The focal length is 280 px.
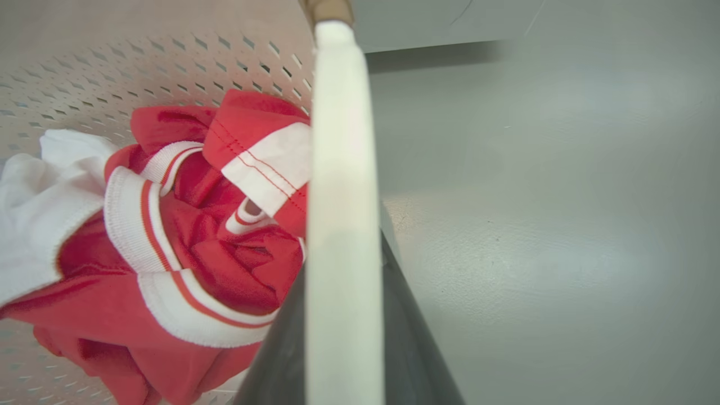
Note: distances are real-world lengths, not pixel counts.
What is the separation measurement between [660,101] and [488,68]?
0.123 meters

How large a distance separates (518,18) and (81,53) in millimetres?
310

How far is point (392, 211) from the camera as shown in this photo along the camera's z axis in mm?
217

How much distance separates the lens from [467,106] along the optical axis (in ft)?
0.719

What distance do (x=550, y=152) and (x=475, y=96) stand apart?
7.0 cm

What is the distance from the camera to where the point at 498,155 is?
0.684 feet

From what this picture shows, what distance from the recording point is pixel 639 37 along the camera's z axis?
0.659 ft

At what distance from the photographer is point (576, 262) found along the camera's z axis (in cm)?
18.6

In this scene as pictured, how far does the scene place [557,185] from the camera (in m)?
0.196

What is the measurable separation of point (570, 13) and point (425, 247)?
0.220 m

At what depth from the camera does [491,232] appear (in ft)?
0.659

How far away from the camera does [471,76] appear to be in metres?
0.222

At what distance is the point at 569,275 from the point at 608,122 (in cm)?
11.5

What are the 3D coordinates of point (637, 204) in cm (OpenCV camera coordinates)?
(18.8, -1.4, 18.4)

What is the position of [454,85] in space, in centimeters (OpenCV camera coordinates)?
(7.6, -11.2, 22.4)

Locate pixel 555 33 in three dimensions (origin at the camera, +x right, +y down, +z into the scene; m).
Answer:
(0.154, -0.151, 0.214)

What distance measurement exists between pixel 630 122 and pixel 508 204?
0.105 meters

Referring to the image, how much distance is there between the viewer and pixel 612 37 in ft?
0.672
